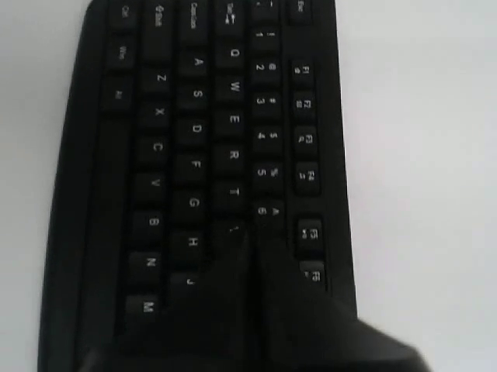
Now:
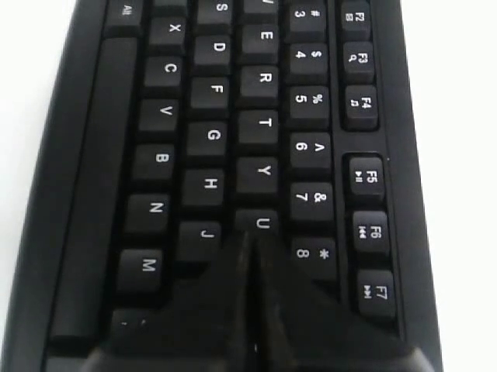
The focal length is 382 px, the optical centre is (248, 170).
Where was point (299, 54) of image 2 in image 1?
[260, 135]
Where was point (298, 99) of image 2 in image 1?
[259, 173]
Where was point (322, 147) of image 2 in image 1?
[278, 211]
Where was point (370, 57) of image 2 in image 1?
[315, 138]
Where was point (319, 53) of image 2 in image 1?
[276, 135]
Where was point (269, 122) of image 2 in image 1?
[237, 192]
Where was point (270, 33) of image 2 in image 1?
[237, 117]
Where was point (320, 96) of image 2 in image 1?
[276, 170]
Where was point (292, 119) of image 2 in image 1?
[254, 188]
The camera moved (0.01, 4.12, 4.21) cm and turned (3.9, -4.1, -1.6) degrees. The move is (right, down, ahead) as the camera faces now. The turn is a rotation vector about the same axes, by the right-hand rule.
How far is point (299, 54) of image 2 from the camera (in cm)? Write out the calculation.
Same point in image 1: (260, 135)
Lens distortion: small
Without the rotation = (260, 135) rotated by (-3.9, 4.1, 1.6) degrees = (288, 162)
Parallax in y = 162 - 54 = 108 px
Pixels from centre = 162 - 170 = -8 px
Depth = (focal length * move down - pixels from centre * move ahead) / parallax = (382 * 4.12 - (-8) * 4.21) / 108 = (1573.84 - (-33.68)) / 108 = 1607.52 / 108 = 14.9 cm
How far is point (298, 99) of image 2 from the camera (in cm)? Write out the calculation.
Same point in image 1: (259, 173)
Lens distortion: small
Without the rotation = (259, 173) rotated by (-3.9, 4.1, 1.6) degrees = (286, 200)
Parallax in y = 200 - 99 = 101 px
Pixels from centre = 200 - 170 = 30 px
Depth = (focal length * move down - pixels from centre * move ahead) / parallax = (382 * 4.12 - 30 * 4.21) / 101 = (1573.84 - 126.3) / 101 = 1447.54 / 101 = 14.3 cm
